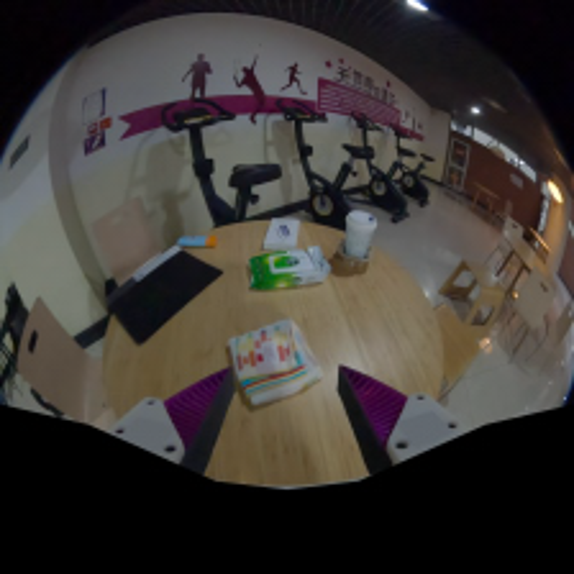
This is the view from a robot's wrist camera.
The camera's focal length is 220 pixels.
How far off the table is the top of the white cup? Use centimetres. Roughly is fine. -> 15 cm.
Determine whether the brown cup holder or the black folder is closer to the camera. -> The black folder.
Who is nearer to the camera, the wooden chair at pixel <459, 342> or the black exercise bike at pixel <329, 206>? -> The wooden chair.
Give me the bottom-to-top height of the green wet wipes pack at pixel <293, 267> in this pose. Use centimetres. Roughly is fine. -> 4 cm.
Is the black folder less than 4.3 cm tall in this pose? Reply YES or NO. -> YES.
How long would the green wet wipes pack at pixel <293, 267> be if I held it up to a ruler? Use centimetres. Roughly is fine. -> 21 cm.
